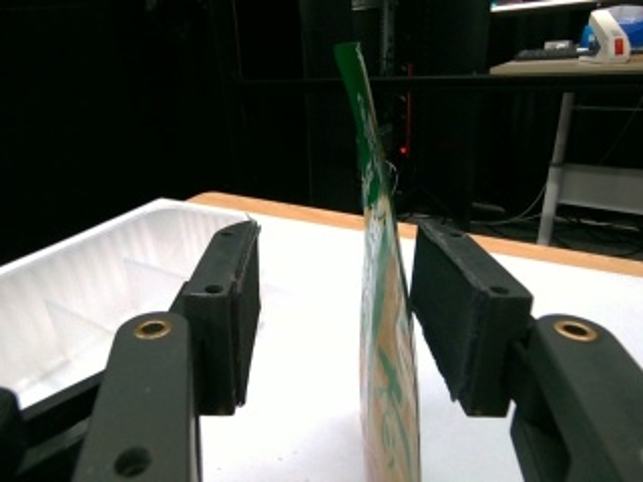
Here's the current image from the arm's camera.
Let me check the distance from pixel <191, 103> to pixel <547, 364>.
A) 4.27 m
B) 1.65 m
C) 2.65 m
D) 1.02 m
B) 1.65 m
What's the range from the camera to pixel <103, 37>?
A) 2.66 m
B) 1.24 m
B) 1.24 m
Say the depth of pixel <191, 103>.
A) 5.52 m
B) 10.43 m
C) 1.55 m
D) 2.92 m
C) 1.55 m
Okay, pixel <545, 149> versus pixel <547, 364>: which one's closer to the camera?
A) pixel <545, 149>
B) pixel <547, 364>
B) pixel <547, 364>
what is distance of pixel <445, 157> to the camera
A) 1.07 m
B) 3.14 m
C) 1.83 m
C) 1.83 m
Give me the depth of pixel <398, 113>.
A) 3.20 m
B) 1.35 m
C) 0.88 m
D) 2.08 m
D) 2.08 m
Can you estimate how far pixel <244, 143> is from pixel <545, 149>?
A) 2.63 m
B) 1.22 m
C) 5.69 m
B) 1.22 m
